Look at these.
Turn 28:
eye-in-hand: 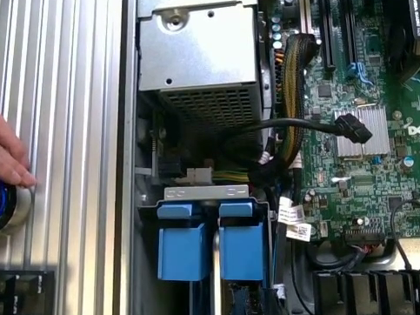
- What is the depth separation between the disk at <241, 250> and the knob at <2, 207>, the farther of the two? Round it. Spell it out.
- seventeen centimetres
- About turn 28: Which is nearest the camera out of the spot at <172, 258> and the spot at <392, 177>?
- the spot at <172, 258>
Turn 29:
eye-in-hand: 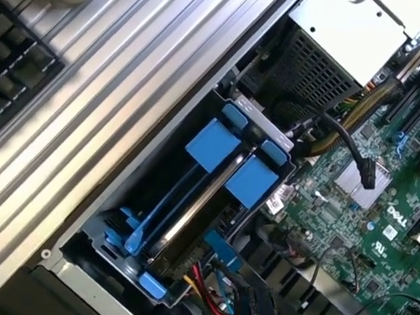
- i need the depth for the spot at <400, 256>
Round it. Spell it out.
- thirty-four centimetres
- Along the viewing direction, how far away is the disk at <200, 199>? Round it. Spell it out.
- twenty-one centimetres
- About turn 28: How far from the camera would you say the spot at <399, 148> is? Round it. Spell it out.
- twenty-nine centimetres
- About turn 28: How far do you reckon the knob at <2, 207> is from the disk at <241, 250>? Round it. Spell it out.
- twenty-eight centimetres
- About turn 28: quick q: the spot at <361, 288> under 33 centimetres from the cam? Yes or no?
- yes
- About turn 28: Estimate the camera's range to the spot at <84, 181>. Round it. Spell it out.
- thirty-seven centimetres
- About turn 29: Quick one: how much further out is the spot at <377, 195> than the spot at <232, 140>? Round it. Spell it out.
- thirteen centimetres
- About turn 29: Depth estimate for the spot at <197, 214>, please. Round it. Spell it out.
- twenty centimetres
